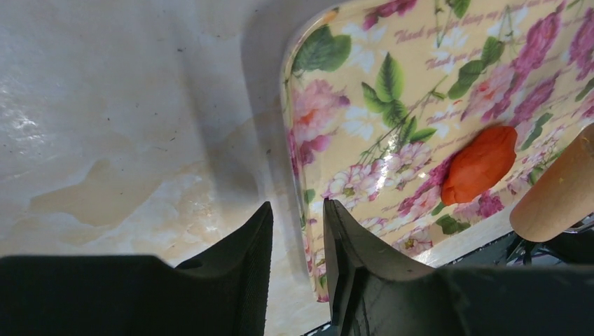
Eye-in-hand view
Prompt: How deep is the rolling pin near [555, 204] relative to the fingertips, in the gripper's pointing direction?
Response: That'd be 1.6 cm.

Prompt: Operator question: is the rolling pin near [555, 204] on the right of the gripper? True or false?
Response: true

